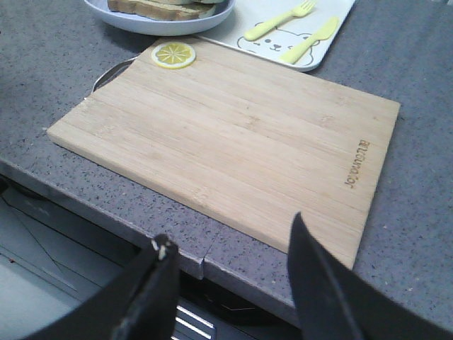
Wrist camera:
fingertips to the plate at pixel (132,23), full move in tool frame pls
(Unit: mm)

left: 126, up: 80, forward: 393

